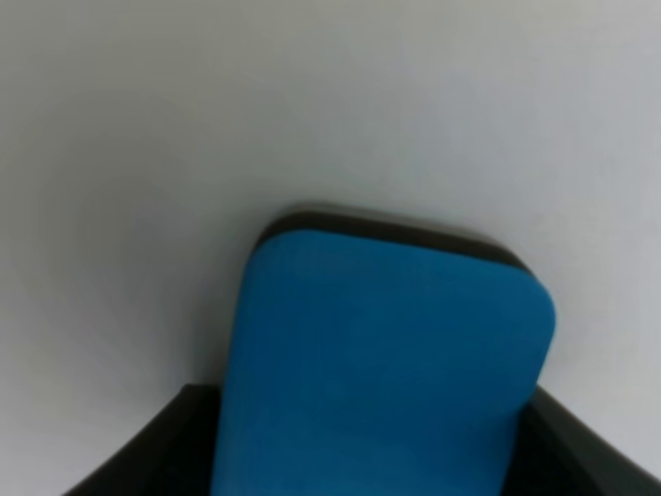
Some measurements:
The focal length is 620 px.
Estimate depth: point (130, 220). In inches, please.

4.4 in

Need depth of point (234, 469) from the camera. In inches, please.

4.2 in

Say the depth of point (233, 20). In inches, please.

3.9 in

Need depth of point (553, 324) from the camera. In inches, please.

4.1 in

please estimate depth for point (161, 462)
In inches, please.

3.6 in

Estimate, in the real 3D scene, the distance from point (553, 324) to point (428, 395). In inches, please.

0.9 in

